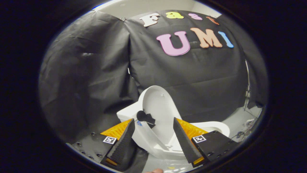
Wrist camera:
Question: How much further from the lens than the toilet lid seen at (157, 105) is the spot at (154, 67) (centimeters)?
Answer: 24.6 cm

Question: How much further from the lens than the spot at (110, 106) is the spot at (200, 120) (centimeters)?
Answer: 24.0 cm

Question: What's the z-distance of the spot at (197, 100) from the camera (centimeters)?
Answer: 66.0 cm

Question: Checking: how far is the spot at (167, 68) from my camera right now (centimeters)?
Answer: 66.8 cm

Question: How long would a straight line from the spot at (200, 120) to the spot at (110, 106) be (centimeters)?
Answer: 87.0 cm

